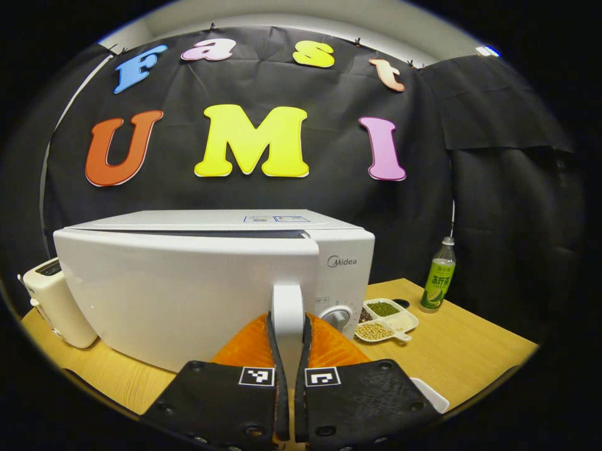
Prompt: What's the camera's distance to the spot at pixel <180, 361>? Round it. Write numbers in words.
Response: Fourteen centimetres

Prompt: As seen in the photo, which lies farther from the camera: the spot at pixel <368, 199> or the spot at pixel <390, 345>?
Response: The spot at pixel <368, 199>

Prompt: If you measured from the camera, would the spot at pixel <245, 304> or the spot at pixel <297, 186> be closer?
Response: The spot at pixel <245, 304>

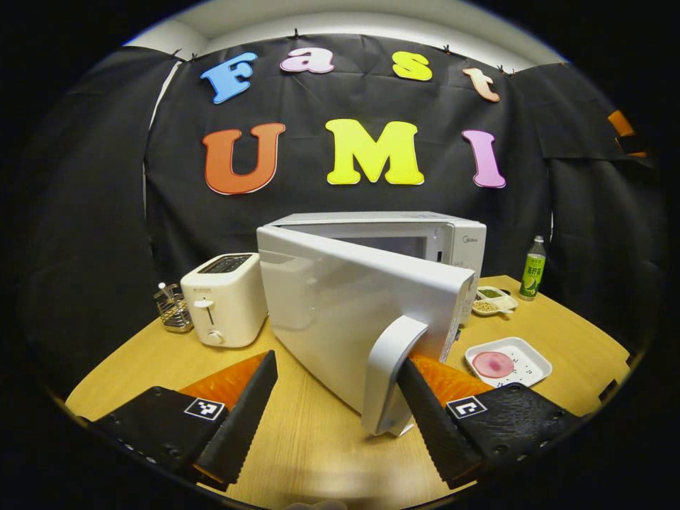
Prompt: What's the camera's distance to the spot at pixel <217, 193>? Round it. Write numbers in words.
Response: Sixty-six centimetres

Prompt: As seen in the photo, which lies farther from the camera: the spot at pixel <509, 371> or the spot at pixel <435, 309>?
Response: The spot at pixel <509, 371>

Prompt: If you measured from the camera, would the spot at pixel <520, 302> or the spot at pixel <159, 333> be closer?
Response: The spot at pixel <159, 333>

